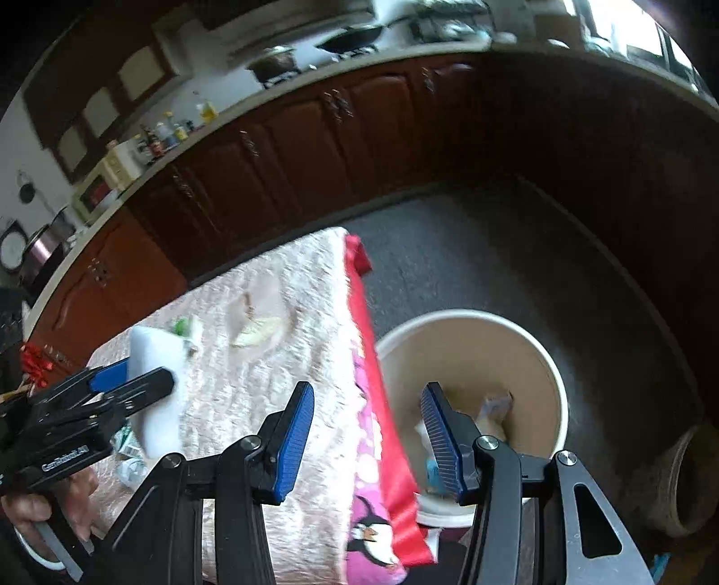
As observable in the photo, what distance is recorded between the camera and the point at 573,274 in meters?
0.827

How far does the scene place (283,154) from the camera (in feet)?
3.564

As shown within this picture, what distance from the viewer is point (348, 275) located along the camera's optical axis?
0.369 metres

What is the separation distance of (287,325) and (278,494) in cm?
27.2

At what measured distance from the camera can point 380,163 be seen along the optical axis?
122.1cm

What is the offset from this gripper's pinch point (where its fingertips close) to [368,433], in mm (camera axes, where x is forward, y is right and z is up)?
(94, 5, -63)

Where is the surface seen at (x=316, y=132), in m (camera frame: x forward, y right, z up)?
(1.040, -0.204, 0.837)

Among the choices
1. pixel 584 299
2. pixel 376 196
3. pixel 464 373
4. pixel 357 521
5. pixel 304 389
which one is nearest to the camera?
pixel 304 389

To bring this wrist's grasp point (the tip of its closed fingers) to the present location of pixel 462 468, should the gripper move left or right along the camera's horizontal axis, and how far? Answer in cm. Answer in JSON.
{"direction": "right", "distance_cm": 2.9}

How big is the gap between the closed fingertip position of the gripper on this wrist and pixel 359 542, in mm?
105

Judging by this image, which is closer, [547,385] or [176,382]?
[176,382]

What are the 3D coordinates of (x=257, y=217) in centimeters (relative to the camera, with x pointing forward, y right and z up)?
(130.3, -54.3, 52.0)

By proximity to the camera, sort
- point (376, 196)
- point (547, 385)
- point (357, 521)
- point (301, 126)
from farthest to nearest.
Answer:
point (376, 196) > point (301, 126) > point (547, 385) > point (357, 521)

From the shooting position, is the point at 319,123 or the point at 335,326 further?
the point at 319,123

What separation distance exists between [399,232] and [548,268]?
69.4cm

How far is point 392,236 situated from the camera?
1263mm

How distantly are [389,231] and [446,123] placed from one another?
65.8 centimetres

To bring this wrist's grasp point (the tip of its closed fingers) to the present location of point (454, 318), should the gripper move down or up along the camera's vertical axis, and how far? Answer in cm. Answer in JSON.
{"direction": "up", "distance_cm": 3.5}

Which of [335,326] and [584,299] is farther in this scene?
[584,299]

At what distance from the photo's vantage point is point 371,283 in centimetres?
111.7

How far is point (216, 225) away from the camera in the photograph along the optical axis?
1268 millimetres

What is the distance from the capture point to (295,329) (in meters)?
0.313

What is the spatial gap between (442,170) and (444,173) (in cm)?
2.4

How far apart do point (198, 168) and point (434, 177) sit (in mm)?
1213

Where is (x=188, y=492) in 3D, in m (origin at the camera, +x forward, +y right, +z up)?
(0.057, -0.051, -0.052)

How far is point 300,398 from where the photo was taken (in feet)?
0.339

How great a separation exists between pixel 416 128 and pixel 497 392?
1.245 metres
